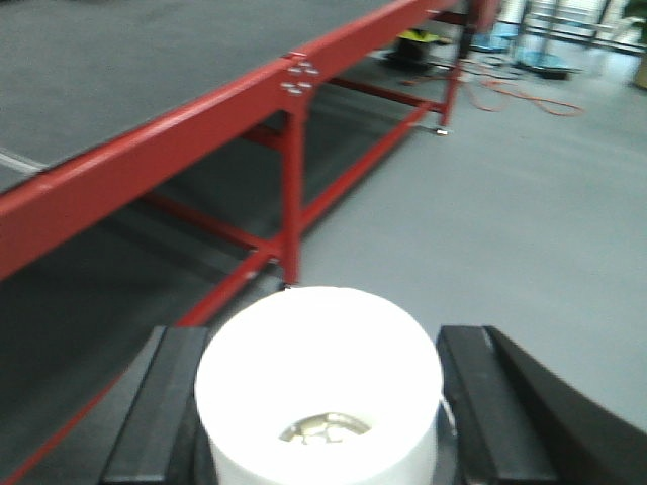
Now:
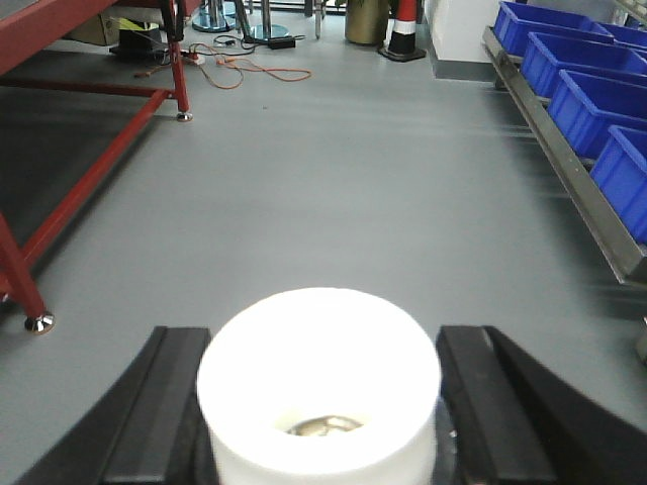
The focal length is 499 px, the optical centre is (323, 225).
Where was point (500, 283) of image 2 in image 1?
[546, 275]
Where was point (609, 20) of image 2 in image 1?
out of view
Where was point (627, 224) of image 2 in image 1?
out of view
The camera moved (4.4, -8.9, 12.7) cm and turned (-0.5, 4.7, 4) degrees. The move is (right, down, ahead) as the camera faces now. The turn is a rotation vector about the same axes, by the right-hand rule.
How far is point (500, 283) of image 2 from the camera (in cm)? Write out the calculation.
In image 1: (546, 275)
Lens distortion: small
Corrected for the turn = (546, 275) rotated by (0.5, -4.7, -4) degrees = (501, 255)
Shift in y = 255 - 283 = -28 px
Pixels from centre = 255 - 225 = 30 px
Depth = (focal length · move down - pixels from centre · move ahead) / shift = (499 · (-8.9) - 30 · 12.7) / (-28) = (-4441.1 - 381) / (-28) = -4822.1 / (-28) = 172.2 cm
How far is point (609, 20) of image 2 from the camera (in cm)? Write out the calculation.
In image 1: out of view, so can't triangulate
Estimated depth ≈ 275.0 cm
